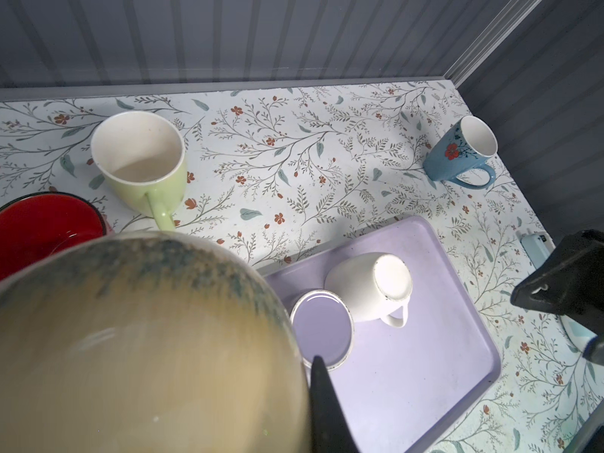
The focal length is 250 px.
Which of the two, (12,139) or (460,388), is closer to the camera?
(12,139)

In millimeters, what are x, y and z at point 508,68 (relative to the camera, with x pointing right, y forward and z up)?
(498, 626, 358)

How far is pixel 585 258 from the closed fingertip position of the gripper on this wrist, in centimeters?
25.5

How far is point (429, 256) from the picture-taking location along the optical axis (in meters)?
0.45

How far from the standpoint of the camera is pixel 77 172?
317 mm

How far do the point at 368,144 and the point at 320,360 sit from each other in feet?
1.56

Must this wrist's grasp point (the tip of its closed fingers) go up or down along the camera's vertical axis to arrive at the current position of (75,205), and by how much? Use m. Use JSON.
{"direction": "up", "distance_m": 0.070}

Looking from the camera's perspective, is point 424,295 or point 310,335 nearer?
point 310,335

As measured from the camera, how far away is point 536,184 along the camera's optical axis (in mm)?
629

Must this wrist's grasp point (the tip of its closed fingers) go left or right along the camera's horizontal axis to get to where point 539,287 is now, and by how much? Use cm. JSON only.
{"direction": "right", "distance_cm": 18.9}

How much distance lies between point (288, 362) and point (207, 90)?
480 mm

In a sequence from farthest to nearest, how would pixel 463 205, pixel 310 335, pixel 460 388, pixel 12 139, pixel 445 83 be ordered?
pixel 445 83 > pixel 463 205 > pixel 460 388 > pixel 12 139 > pixel 310 335

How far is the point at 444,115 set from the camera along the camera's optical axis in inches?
24.71

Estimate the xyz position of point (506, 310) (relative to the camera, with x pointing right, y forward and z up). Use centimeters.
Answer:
(37.2, 47.0, -14.3)

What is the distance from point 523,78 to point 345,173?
1.695 feet

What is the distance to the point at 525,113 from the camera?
0.62 m

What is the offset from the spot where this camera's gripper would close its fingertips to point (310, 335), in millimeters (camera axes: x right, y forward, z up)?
(11, 164, -52)

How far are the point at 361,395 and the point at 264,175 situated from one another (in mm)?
322

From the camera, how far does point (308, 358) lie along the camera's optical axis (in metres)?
0.25

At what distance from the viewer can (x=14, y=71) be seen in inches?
13.14

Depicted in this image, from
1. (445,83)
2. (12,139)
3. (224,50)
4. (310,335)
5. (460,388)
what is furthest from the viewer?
(445,83)

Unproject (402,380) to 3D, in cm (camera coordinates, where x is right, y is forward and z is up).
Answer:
(14.0, 35.9, -20.2)

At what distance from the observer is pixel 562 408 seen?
1.418 feet

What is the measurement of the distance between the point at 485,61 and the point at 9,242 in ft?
3.11

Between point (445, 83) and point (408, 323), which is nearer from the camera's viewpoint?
point (408, 323)

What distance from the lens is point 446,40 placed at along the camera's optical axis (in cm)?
60.6

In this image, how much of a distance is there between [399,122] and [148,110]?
48.6 centimetres
